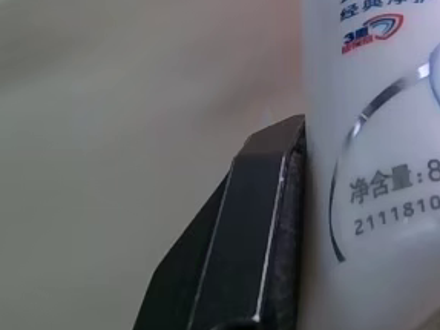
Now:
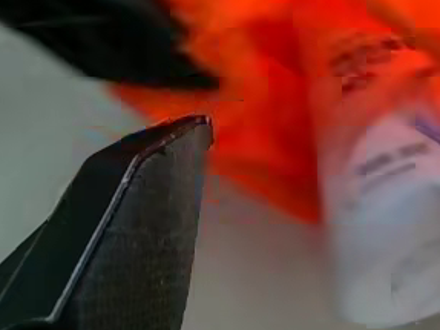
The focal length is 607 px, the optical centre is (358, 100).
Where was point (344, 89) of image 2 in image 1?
moved
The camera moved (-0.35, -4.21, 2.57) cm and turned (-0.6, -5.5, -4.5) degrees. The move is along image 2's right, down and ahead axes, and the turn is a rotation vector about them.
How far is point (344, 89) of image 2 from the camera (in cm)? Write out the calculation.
In image 1: it moved, so can't triangulate
Depth by eye ≈ 12.5 cm
